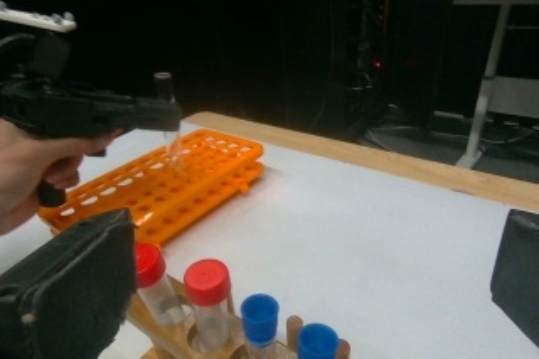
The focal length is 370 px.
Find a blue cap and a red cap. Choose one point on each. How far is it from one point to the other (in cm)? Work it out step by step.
Blue cap: pixel (260, 305), depth ≈ 15.9 cm
Red cap: pixel (208, 283), depth ≈ 16.3 cm
Gap in the image plane ≈ 2.5 cm
Depth gap = 16.3 − 15.9 = 0.4 cm
Distance = √(gap in the image plane² + depth gap²) = √(2.5² + 0.4²) = 2.5 cm
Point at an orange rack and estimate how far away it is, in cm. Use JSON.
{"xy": [167, 196], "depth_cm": 38.8}
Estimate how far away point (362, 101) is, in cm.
194.3
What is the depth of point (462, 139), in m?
1.858
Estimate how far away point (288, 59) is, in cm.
158.2
